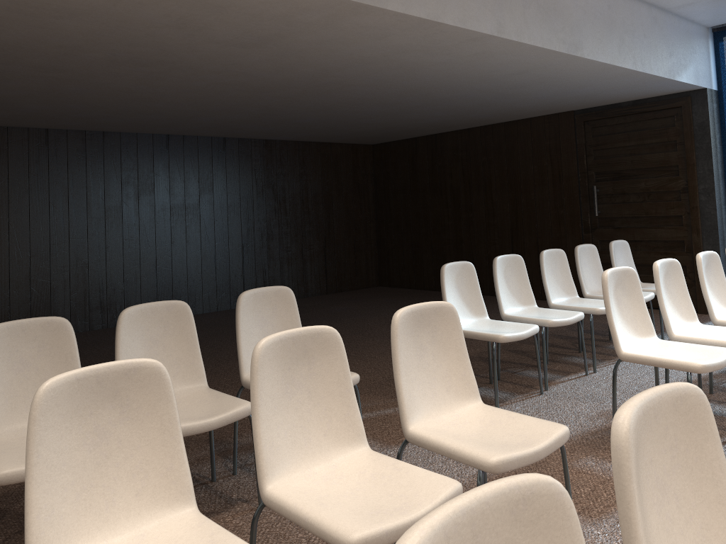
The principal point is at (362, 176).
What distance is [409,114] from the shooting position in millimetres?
7648

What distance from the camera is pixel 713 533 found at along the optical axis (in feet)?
4.09

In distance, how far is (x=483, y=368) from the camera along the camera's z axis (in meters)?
4.92

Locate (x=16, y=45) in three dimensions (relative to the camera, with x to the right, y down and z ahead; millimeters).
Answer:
(-2239, -844, 4017)

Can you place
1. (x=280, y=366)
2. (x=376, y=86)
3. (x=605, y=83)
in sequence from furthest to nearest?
(x=605, y=83), (x=376, y=86), (x=280, y=366)

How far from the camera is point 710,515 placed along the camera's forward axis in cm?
126

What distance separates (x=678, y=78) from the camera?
6.28 m

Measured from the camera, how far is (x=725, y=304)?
4.30 metres

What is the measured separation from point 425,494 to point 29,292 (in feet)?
22.1

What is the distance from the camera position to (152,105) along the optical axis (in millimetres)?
6300

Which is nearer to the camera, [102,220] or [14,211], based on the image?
[14,211]

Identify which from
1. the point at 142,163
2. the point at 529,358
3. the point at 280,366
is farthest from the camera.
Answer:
the point at 142,163

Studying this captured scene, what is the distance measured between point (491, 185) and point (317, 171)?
281cm

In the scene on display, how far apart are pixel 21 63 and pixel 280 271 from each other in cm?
559

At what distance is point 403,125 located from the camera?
857 centimetres

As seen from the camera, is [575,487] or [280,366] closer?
[280,366]

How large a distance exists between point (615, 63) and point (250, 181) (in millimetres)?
5502

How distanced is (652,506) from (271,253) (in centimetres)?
841

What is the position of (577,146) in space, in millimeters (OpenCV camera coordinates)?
(2730, -371, 7909)

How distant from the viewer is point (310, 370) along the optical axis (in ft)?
6.91

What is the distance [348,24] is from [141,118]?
398cm

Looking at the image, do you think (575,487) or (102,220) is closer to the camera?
(575,487)

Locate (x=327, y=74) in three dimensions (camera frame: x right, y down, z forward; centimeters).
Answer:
(-30, -86, 525)
